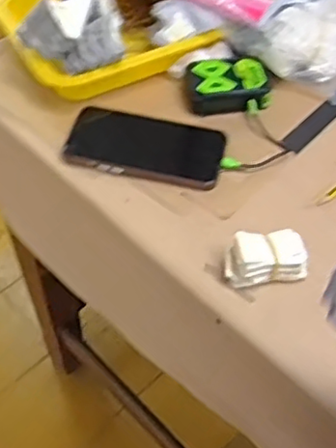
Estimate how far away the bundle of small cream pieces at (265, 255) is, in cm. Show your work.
Edge pixels: (224, 257), (308, 257)
Real size ≈ 7.6 cm
Size in pixels = 308 - 224 = 84 px
Focal length ≈ 620 px
Distance from the camera = focal length × real size / size in pixels = 620 × 7.6 / 84 = 56.1 cm
